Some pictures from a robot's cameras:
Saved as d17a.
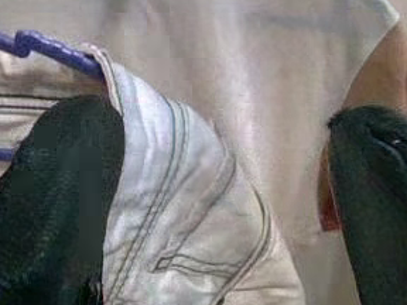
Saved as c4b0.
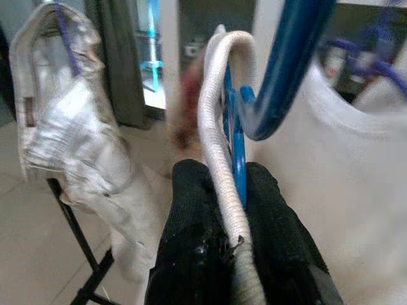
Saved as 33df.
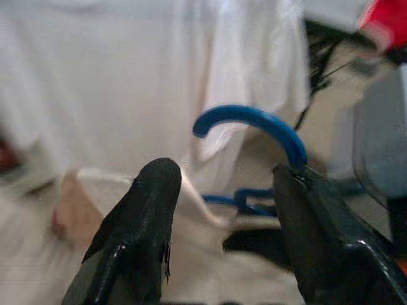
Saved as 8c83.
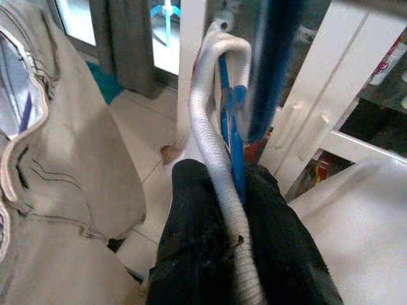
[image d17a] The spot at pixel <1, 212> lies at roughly 6.9 centimeters from the camera.
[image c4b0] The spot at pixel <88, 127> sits 27.3 centimeters from the camera.
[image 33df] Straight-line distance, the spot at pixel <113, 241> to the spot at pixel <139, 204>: 1.2 centimeters.
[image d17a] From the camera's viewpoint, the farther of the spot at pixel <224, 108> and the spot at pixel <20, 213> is the spot at pixel <224, 108>.
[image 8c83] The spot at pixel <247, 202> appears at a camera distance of 7.0 centimeters.
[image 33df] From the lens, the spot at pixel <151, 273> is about 6.7 centimeters away.
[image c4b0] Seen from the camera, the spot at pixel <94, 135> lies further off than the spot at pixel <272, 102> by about 21.4 centimeters.
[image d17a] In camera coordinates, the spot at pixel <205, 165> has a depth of 26.8 centimeters.
